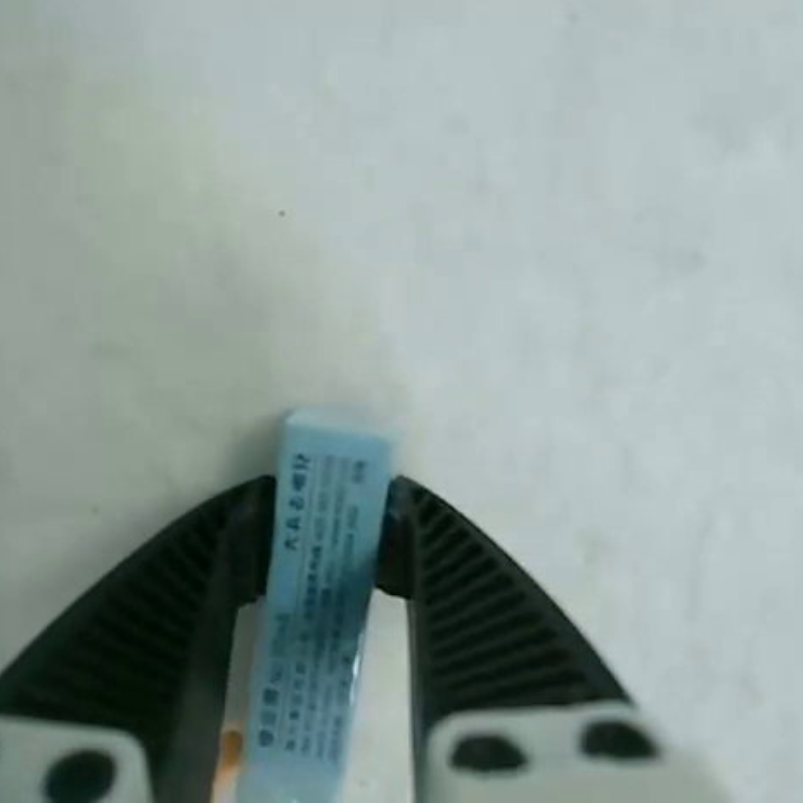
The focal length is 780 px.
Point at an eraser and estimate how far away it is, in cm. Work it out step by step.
Position in the image: (315, 597)
Edges: (265, 605), (366, 618)
Span in pixels = √((366 − 265)² + (618 − 605)²) = 102 px
Physical span ≈ 1.6 cm
Distance from the camera = focal length × physical span ÷ span in pixels = 780 × 1.6 ÷ 102 = 12.2 cm
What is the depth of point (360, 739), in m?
0.158
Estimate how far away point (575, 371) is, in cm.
14.9
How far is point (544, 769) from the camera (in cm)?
7.6
